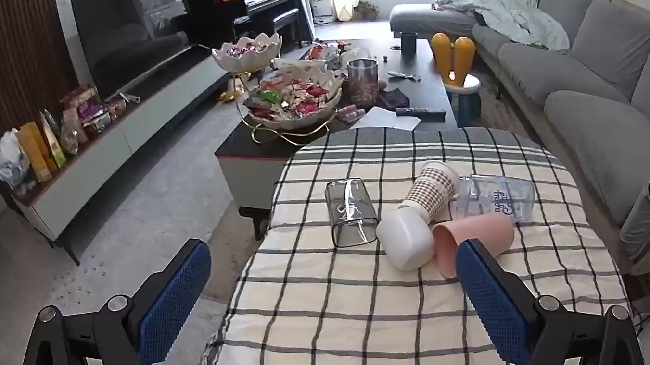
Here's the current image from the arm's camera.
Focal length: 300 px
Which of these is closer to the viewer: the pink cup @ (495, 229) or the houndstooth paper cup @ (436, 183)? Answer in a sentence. The closer one is the pink cup.
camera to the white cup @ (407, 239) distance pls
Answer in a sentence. The depth is 350 mm.
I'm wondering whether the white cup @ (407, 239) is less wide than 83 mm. yep
